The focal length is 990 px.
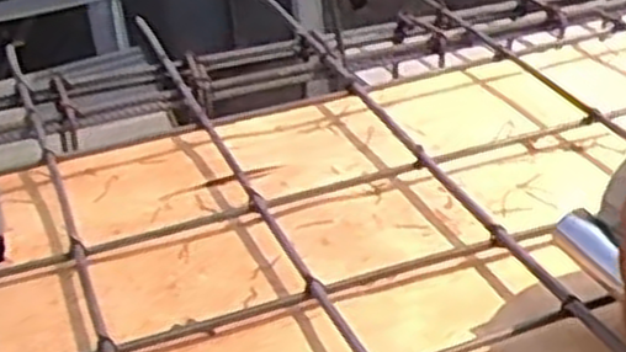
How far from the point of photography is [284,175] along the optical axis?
30.42 inches

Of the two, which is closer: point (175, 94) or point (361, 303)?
point (361, 303)

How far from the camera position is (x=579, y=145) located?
0.788m

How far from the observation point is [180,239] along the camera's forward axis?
69.6cm

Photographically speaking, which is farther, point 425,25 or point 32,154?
point 425,25

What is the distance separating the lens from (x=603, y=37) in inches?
37.53

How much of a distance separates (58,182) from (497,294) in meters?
0.366

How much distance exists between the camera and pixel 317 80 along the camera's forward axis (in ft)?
2.951

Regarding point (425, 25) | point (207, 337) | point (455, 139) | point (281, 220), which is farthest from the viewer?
point (425, 25)

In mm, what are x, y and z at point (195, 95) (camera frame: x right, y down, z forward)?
(-106, -73, 884)

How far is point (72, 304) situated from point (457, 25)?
20.85 inches

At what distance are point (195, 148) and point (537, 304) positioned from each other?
327 mm

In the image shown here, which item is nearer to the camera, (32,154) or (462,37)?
(32,154)

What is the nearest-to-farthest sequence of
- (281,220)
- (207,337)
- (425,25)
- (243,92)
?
(207,337)
(281,220)
(243,92)
(425,25)

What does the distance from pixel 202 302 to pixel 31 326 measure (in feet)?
0.361

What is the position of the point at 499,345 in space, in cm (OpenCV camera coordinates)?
(10.6, 9.6, 56.3)

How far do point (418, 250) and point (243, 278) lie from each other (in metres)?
0.119

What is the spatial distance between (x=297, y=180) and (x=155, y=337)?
0.224m

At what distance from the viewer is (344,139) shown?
2.730ft

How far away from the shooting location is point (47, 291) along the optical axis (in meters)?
0.648

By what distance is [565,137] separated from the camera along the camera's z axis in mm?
786

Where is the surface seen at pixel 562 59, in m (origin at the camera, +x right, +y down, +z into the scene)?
(0.236, -0.110, 0.947)

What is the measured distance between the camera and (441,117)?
2.799 ft
